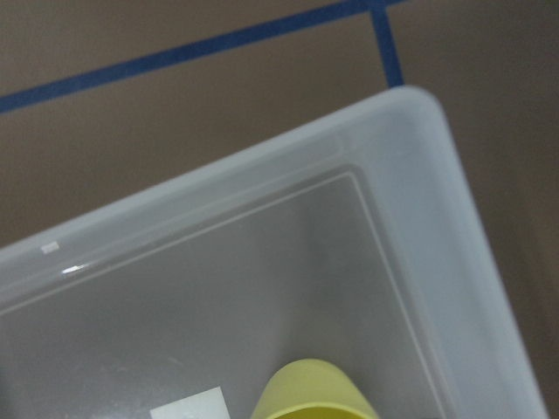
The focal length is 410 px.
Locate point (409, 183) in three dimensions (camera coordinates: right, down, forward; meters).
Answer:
(0.062, -0.014, 0.196)

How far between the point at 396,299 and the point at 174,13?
0.219 meters

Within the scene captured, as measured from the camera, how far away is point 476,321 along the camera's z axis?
182mm

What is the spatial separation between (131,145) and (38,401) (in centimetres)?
16.4

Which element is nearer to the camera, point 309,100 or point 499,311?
point 499,311

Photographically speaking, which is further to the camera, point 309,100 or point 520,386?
point 309,100

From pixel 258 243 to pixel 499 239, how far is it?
0.475ft

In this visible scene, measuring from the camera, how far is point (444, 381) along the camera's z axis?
24.1cm

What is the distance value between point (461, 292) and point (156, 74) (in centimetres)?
20.8

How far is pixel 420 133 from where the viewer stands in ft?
0.510

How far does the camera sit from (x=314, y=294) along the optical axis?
0.243 m

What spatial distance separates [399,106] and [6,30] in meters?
0.245

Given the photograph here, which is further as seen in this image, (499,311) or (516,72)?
(516,72)

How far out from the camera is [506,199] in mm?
244

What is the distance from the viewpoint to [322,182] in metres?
0.244

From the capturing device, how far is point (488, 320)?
16.0 centimetres

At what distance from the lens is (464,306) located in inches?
7.79

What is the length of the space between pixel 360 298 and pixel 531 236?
0.109 metres

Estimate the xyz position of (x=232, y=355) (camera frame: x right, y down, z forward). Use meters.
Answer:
(-0.028, 0.086, 0.243)

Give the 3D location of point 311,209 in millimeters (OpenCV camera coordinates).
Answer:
(19, -2, 244)

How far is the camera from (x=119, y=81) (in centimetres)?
24.7
